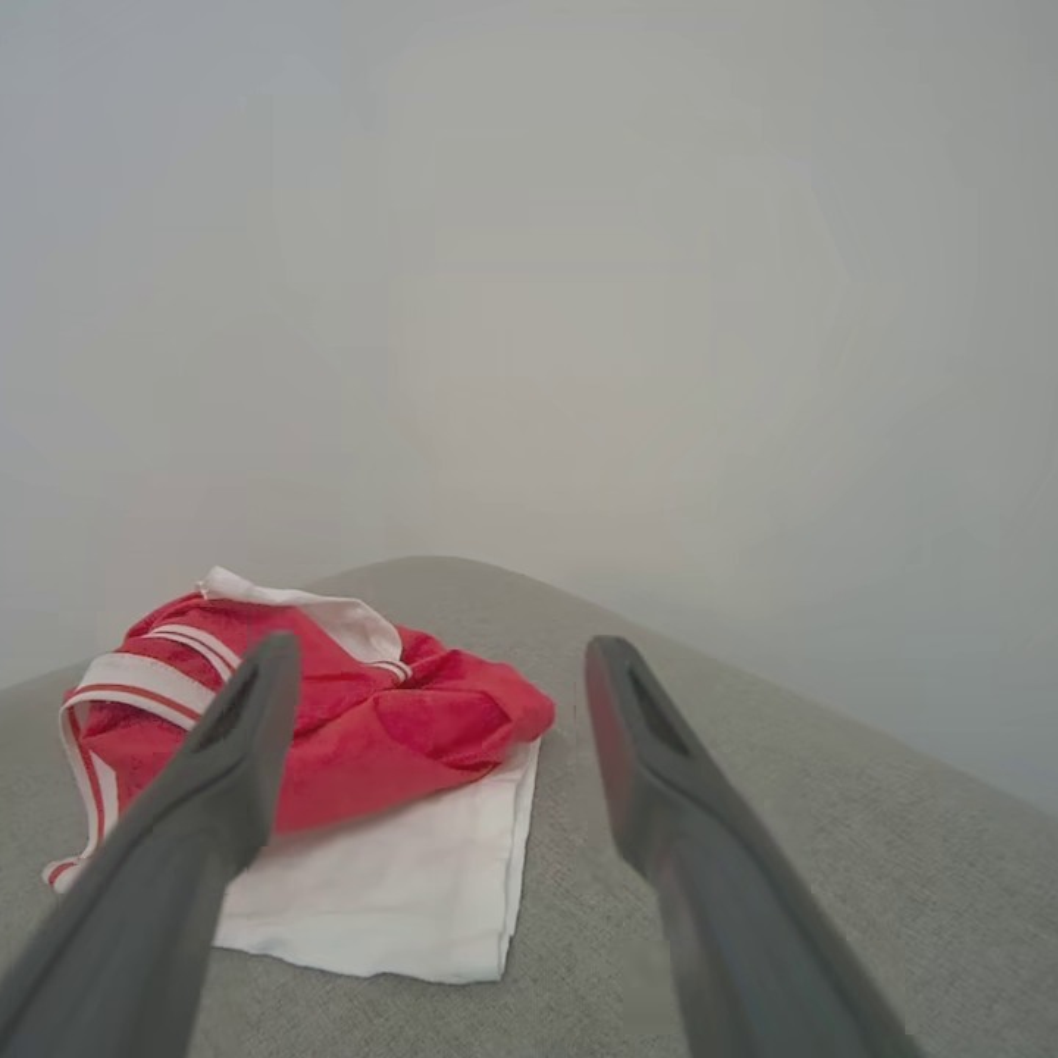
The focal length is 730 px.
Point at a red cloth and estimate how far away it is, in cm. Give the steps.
Location: (412, 722)
Opposite edges: (292, 831), (324, 629)
Size in pixels = √((324 − 292)² + (831 − 629)²) = 205 px
Real size ≈ 8.7 cm
Depth = focal length × real size ÷ size in pixels = 730 × 8.7 ÷ 205 = 31.0 cm
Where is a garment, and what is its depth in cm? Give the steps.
Location: (379, 891)
Opposite edges: (256, 951), (339, 599)
Size in pixels = √((339 − 256)² + (951 − 599)²) = 362 px
Real size ≈ 14.4 cm
Depth = focal length × real size ÷ size in pixels = 730 × 14.4 ÷ 362 = 29.0 cm
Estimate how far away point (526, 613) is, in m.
0.46
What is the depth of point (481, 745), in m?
0.30
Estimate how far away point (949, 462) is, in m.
0.38
